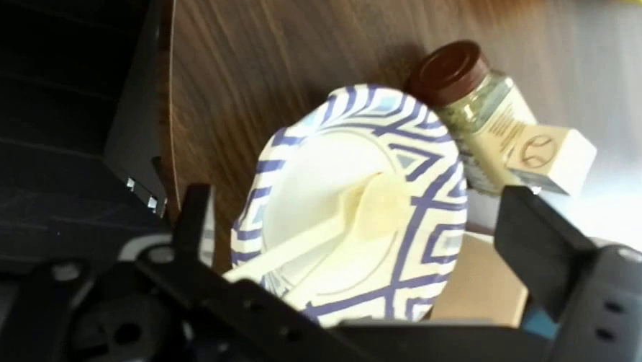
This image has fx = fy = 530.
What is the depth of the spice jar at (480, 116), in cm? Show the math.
True span ≈ 7.6 cm
Opposite edges: (437, 50), (507, 158)
Apparent span = √((507 - 437)² + (158 - 50)²) = 129 px
Distance = focal length · true span / apparent span = 530 · 7.6 / 129 = 31.2 cm
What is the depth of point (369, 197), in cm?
27.7
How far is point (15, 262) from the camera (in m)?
1.181
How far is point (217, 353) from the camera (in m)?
0.095
